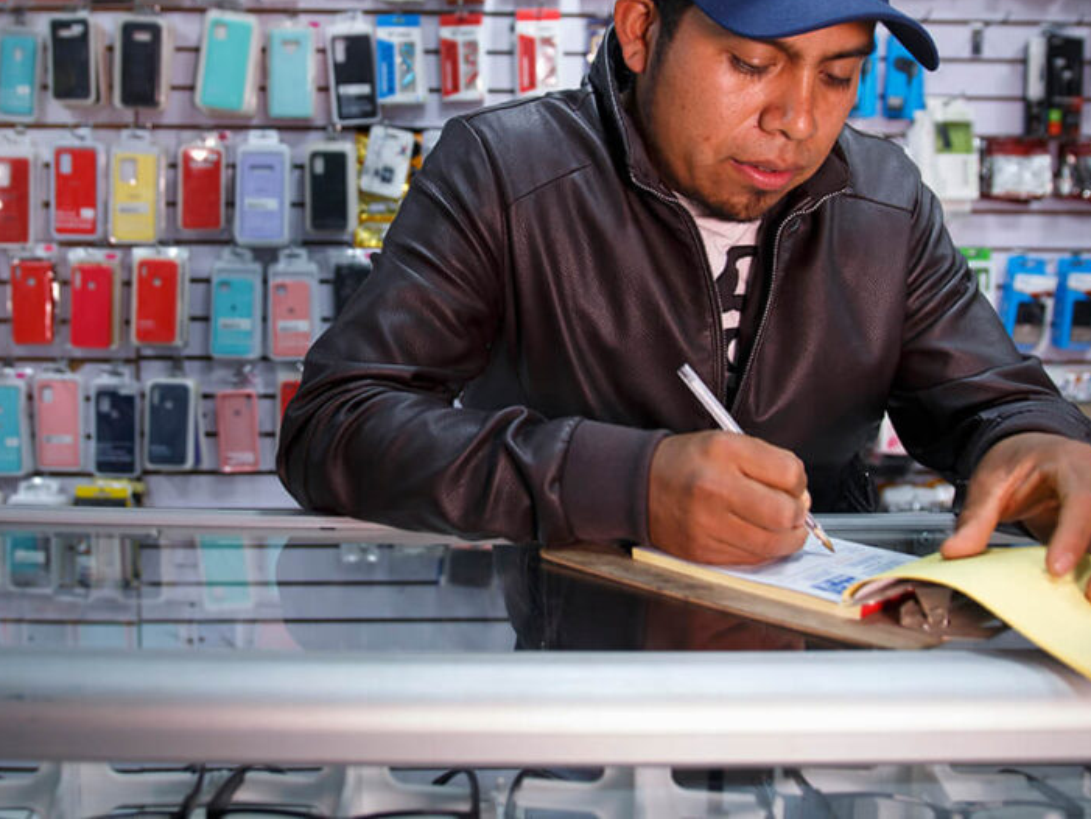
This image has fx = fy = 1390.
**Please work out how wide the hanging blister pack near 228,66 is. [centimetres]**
10.3 centimetres

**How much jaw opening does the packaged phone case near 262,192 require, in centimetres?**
8.5 centimetres

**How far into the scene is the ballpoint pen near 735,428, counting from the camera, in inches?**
33.5 inches

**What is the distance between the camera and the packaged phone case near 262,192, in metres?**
2.401 metres

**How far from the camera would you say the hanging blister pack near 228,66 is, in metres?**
2.429 metres

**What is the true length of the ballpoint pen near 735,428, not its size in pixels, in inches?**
5.9 inches

